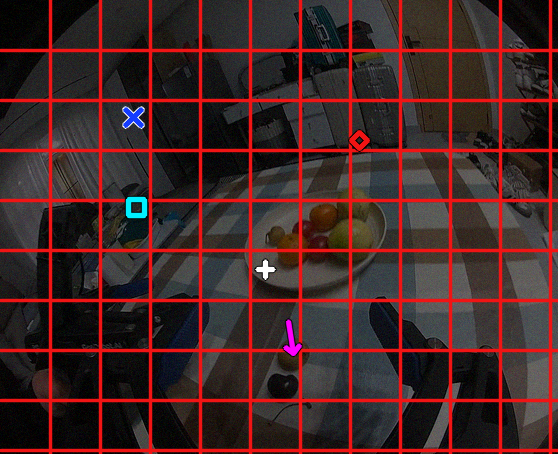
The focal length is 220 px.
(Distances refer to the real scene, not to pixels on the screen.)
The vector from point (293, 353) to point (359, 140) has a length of 184 cm.
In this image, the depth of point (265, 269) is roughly 28 cm.
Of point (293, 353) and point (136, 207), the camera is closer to point (293, 353).
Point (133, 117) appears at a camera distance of 203 cm.
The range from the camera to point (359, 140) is 162 cm.
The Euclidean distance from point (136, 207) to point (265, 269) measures 134 cm.
